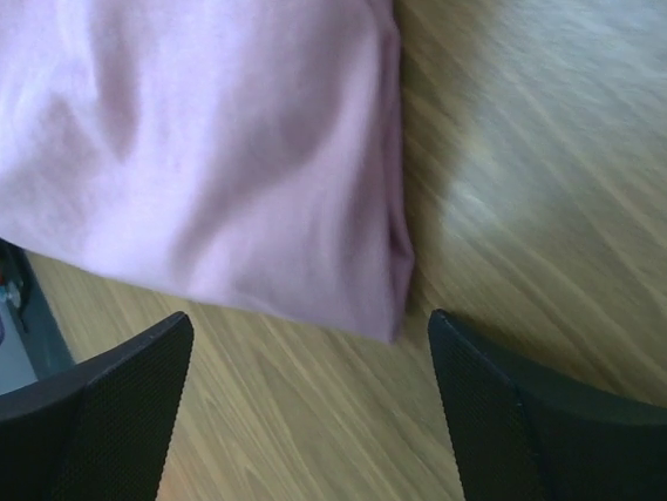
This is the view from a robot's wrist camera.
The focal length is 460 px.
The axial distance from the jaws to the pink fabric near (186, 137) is 0.050 metres.
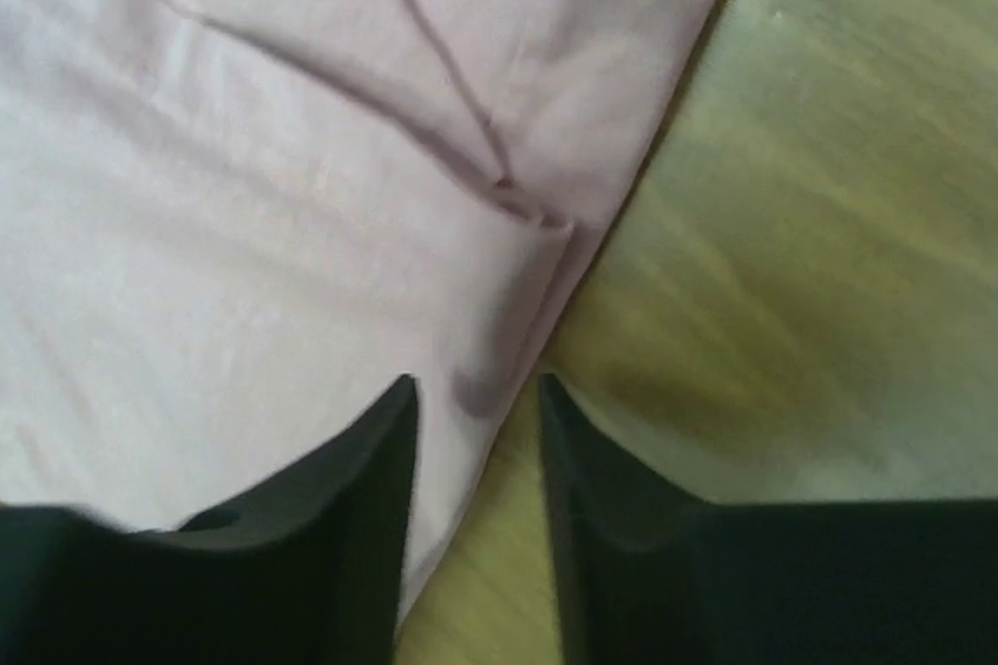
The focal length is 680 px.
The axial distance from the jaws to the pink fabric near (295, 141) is 0.069 metres.
